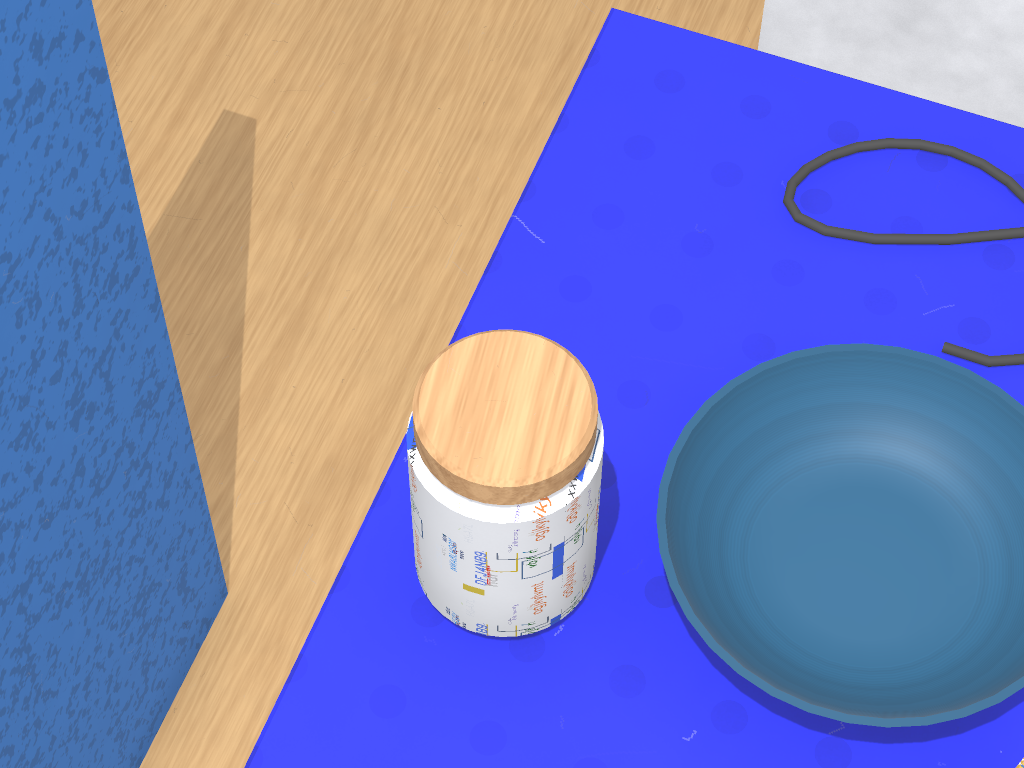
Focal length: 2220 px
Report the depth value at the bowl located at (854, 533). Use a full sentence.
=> The camera sees the bowl located at (854, 533) at a depth of 77.3cm.
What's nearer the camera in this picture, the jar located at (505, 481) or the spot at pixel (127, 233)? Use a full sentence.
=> Looking at the jar located at (505, 481) and the spot at pixel (127, 233), what sits nearer the lens is the jar located at (505, 481).
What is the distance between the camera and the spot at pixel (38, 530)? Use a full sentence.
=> From the lens, the spot at pixel (38, 530) is about 120.6cm away.
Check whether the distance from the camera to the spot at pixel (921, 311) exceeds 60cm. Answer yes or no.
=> yes
